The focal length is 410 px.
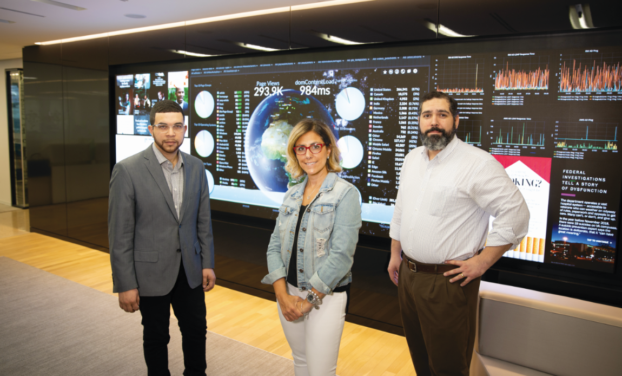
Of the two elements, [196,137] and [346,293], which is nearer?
[346,293]

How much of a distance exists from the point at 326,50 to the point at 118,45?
9.84 feet

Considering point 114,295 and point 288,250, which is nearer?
point 288,250

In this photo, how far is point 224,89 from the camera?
4.17 m

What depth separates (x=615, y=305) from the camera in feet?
8.39

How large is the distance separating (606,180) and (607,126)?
33 cm

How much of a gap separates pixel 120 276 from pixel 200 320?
0.53 meters

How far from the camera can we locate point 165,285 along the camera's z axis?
2141mm

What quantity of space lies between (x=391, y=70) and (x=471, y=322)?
2.00m

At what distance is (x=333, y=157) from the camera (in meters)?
1.92

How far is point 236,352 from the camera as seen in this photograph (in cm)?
298

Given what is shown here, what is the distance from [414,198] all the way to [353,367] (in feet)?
4.64

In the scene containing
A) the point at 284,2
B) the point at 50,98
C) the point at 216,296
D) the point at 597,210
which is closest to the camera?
the point at 597,210

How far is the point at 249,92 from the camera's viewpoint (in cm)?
402

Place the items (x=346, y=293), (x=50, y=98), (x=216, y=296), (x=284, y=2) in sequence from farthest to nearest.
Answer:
1. (x=50, y=98)
2. (x=216, y=296)
3. (x=284, y=2)
4. (x=346, y=293)

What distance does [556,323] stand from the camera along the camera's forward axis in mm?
1903

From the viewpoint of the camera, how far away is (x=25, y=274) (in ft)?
14.8

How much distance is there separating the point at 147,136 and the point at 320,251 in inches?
152

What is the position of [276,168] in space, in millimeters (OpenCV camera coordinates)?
(-336, -190, 3908)

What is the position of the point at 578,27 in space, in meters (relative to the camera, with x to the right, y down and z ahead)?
(1.66, -1.00, 2.52)

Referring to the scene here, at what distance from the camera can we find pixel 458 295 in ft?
6.39

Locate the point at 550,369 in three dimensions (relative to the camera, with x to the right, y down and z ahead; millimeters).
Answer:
(1137, 862, 1927)

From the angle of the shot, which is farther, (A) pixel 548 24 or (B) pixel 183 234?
(A) pixel 548 24
